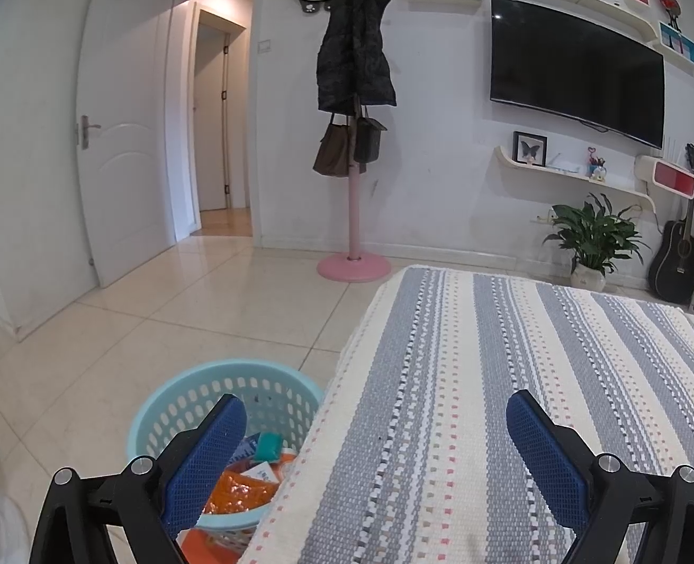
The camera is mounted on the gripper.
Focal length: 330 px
Prompt: Distance of the orange wrapper at 240,495 from the lens (mm)? A rough figure will do.
Response: 339 millimetres

Prompt: What's the camera's distance to the pink coat stand at 354,268 (mm)? A rough figure will do.
Response: 1616 millimetres

Prompt: The potted plant at 592,241 closer than the light blue plastic basket at 192,395? Reply YES or NO.
Response: NO

